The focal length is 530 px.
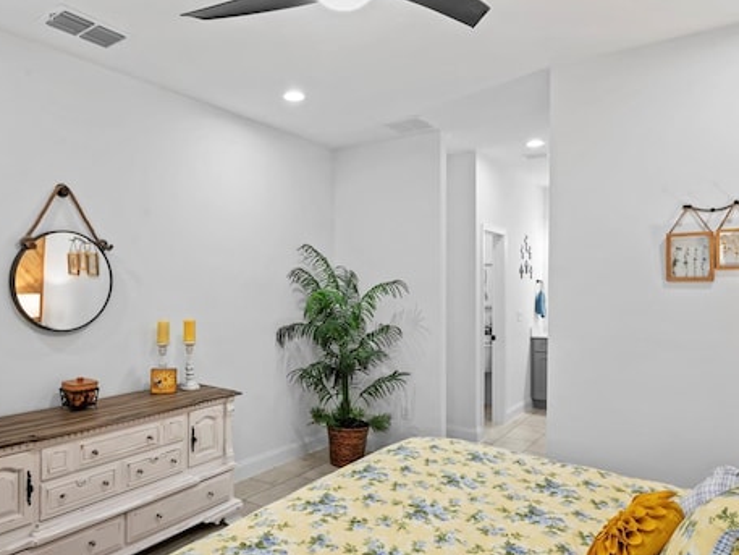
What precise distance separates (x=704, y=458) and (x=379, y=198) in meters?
2.95

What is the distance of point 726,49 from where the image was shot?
2.85m

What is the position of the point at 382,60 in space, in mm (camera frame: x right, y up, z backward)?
(64, 1253, -3098)

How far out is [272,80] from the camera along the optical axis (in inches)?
130

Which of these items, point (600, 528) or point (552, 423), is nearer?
point (600, 528)

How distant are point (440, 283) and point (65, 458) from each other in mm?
3039

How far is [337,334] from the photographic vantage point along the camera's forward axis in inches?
169

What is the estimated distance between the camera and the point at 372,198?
4790mm

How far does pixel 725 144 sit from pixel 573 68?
0.88m

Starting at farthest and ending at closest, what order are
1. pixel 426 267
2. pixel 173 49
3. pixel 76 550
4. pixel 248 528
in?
pixel 426 267
pixel 173 49
pixel 76 550
pixel 248 528

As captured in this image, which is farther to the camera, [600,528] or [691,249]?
[691,249]

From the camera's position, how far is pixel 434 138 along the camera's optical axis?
178 inches

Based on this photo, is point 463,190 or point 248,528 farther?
point 463,190

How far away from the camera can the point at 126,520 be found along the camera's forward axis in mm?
2604

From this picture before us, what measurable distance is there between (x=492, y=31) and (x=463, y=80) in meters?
0.65

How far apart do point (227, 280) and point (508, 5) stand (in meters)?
2.49

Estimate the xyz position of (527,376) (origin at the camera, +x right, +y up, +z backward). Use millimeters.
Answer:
(1839, -1165, -6512)

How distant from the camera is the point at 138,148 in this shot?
3.21 meters

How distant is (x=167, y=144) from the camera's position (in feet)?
11.1

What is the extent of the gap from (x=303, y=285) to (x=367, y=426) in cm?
128

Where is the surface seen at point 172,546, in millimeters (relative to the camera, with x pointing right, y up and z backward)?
(-1125, -1526, -2911)

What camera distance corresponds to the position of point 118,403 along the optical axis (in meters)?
2.84

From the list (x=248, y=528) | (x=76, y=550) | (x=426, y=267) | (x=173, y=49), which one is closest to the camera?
(x=248, y=528)
